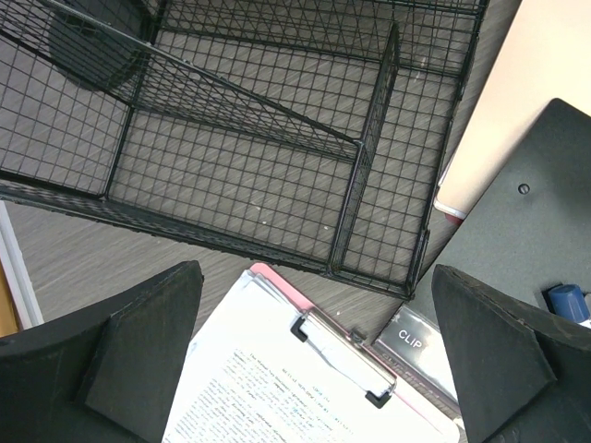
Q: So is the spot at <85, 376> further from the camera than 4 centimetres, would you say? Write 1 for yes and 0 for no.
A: 1
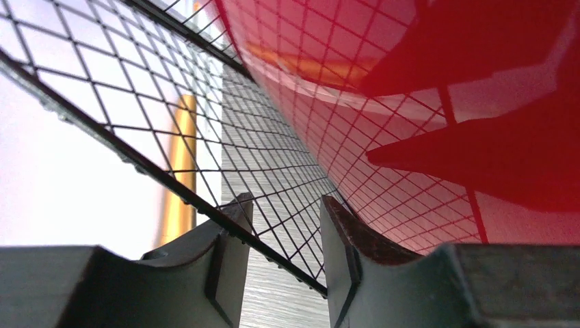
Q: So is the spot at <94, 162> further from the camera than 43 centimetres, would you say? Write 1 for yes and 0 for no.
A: 0
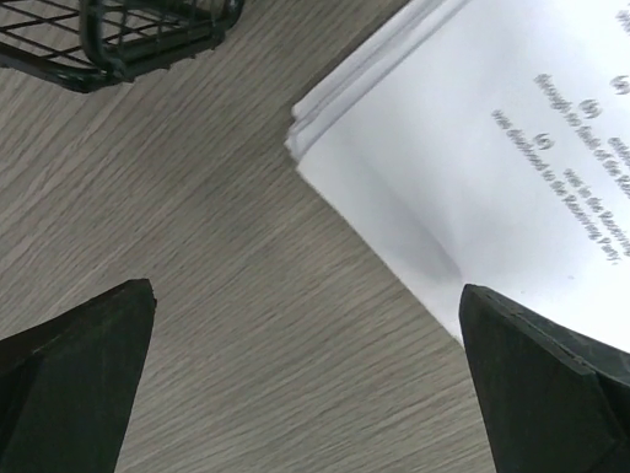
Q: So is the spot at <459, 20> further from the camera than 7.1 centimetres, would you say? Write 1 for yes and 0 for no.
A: 1
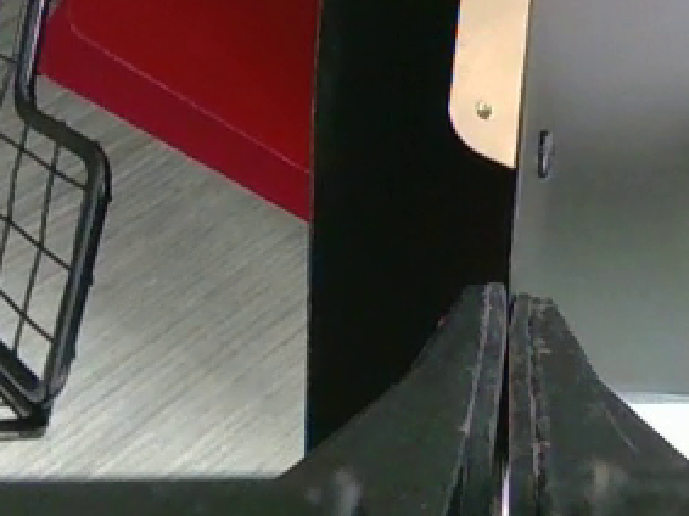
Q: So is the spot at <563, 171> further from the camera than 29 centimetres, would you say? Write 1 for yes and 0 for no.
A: 0
